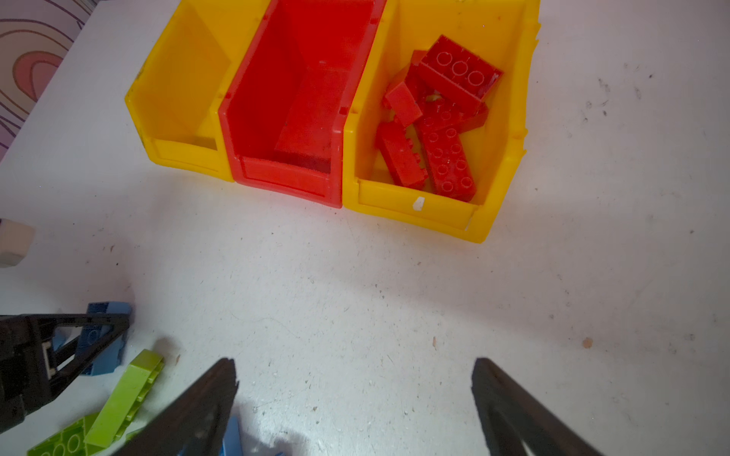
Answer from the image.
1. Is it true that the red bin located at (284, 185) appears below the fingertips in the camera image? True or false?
false
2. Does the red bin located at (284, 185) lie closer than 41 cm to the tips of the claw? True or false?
true
